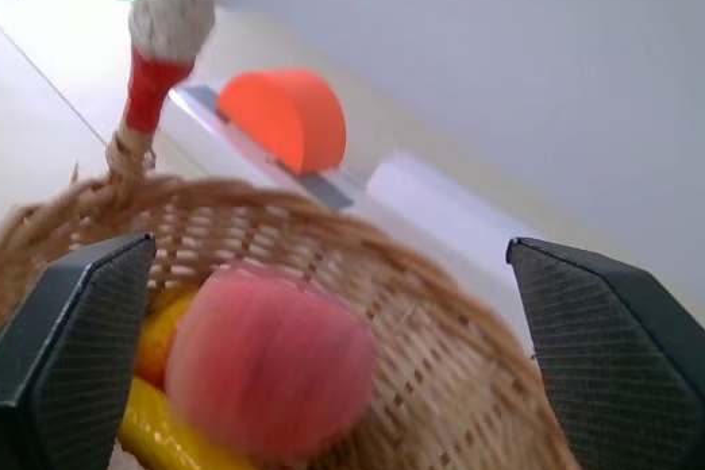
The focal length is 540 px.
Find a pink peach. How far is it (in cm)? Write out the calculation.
Location: (273, 363)
Opposite edges: (196, 291), (336, 436)
Apparent size = √((336 - 196)² + (436 - 291)²) = 202 px
Actual size ≈ 7.1 cm
Depth = focal length × actual size / apparent size = 540 × 7.1 / 202 = 19.0 cm
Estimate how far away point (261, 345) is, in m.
0.173
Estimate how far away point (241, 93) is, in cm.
39.7
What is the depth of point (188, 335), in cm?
18.3
